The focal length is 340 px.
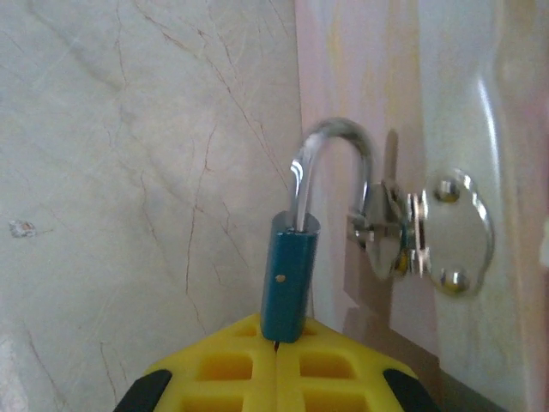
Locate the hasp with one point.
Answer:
[429, 233]

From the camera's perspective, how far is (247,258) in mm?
125

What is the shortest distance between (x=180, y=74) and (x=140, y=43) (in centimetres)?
1.7

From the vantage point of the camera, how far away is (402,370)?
0.207 feet

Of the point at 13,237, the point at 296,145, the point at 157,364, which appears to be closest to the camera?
the point at 157,364

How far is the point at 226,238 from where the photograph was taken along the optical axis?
12.3 cm

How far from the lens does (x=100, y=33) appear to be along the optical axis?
11.3 cm

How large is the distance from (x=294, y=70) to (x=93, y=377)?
131mm

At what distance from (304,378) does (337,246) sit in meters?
0.060

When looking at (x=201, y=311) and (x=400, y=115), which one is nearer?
(x=400, y=115)

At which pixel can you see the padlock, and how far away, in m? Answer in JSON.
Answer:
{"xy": [290, 276], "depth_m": 0.070}

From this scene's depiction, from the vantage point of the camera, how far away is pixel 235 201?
125mm

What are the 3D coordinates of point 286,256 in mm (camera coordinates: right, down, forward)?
(3, 10, 69)

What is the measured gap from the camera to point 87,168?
11.0 centimetres

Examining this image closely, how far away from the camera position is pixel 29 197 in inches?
4.15

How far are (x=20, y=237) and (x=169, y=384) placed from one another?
78 mm

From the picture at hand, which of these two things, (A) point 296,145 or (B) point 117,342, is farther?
(A) point 296,145

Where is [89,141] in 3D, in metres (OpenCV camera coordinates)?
(-0.060, -0.022, 0.111)

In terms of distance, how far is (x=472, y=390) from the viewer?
6.3 centimetres
